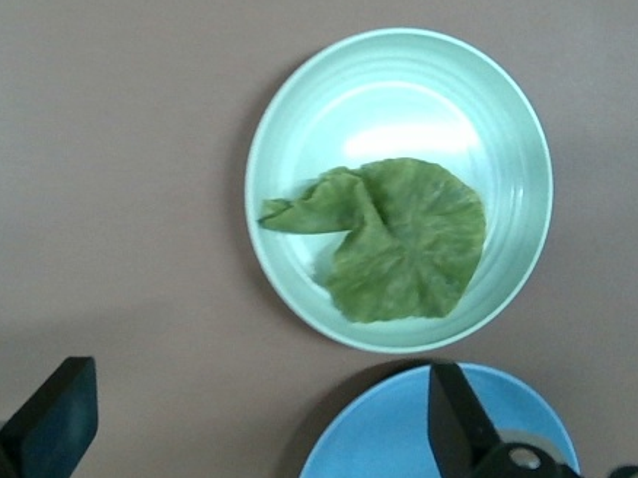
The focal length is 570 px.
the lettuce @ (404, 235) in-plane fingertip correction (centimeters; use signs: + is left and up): [-7.6, +0.8]
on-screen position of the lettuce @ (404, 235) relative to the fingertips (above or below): above
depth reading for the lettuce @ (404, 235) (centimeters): 35.4
